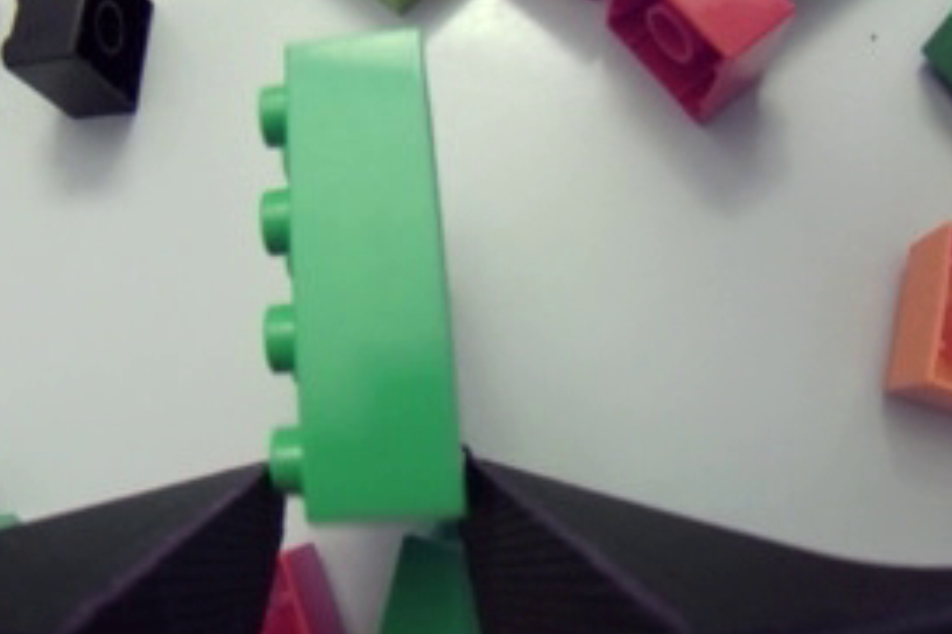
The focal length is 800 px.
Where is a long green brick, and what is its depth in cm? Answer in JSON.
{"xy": [362, 274], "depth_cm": 10.9}
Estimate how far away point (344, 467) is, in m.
0.104
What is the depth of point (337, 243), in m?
0.110
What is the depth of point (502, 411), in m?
0.151
